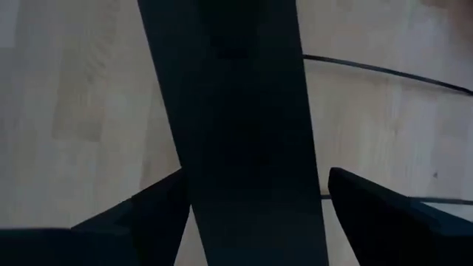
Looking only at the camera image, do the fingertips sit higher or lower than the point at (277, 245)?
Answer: Higher.
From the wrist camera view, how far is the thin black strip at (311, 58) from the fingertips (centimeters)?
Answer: 19.4cm.
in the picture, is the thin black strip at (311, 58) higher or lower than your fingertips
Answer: Higher.
